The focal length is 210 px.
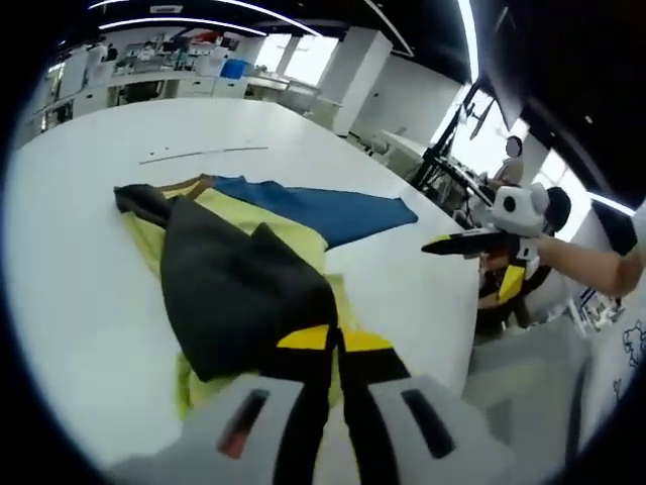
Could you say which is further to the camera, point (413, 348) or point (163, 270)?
point (413, 348)

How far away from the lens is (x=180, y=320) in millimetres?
107

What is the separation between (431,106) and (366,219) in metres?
4.90

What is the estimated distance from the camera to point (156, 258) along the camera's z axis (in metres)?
0.15

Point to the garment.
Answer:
[242, 273]

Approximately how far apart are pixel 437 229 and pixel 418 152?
183.7 centimetres

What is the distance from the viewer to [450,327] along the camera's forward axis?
0.861 ft

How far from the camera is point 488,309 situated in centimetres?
71.3

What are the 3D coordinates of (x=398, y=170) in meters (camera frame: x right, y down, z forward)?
(0.803, -0.799, 2.436)

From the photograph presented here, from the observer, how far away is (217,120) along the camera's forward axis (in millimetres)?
492

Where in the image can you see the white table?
[92, 303]

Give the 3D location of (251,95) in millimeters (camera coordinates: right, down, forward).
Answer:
(-1200, -2075, 2485)

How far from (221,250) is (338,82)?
4564 millimetres

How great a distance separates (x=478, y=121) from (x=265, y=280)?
1893mm

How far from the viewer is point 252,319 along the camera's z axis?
12.6 cm

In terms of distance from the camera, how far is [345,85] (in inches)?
136.05

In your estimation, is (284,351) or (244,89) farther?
(244,89)

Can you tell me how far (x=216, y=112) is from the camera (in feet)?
1.81

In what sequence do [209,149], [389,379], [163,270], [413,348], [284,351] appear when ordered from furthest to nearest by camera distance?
1. [209,149]
2. [413,348]
3. [163,270]
4. [284,351]
5. [389,379]
